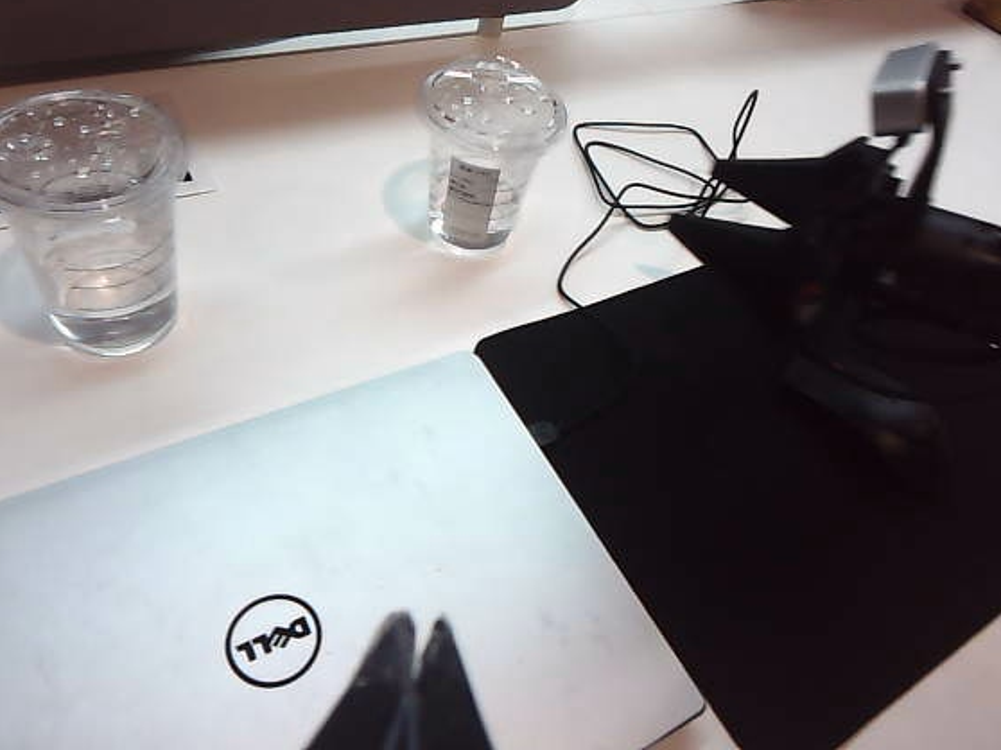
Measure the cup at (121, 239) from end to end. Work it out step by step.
Real size ≈ 13.8 cm
Endpoints: (44, 96), (170, 328)
Size in pixels = √((170 − 44)² + (328 − 96)²) = 264 px
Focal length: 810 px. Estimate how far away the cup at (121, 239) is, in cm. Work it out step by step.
Depth = focal length × real size ÷ size in pixels = 810 × 13.8 ÷ 264 = 42.3 cm
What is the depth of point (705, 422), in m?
0.503
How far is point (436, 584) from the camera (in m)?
0.388
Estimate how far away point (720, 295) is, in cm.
58.7
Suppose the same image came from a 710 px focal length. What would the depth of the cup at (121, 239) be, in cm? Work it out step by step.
Depth = focal length × real size ÷ size in pixels = 710 × 13.8 ÷ 264 = 37.1 cm
